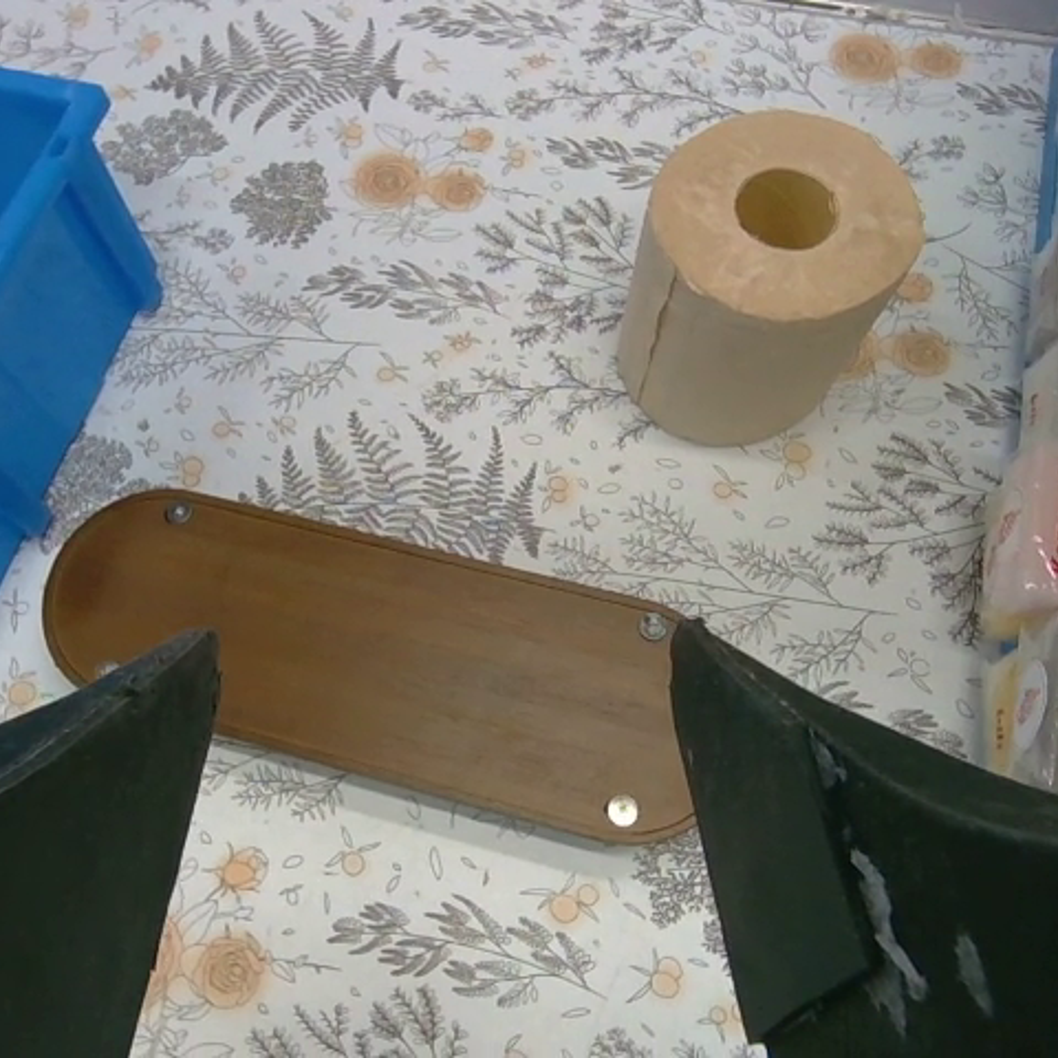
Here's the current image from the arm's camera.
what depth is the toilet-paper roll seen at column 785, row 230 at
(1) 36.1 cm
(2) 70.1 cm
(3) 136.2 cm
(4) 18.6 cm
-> 1
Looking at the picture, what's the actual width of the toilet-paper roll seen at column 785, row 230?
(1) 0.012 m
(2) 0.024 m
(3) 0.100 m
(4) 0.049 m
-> 3
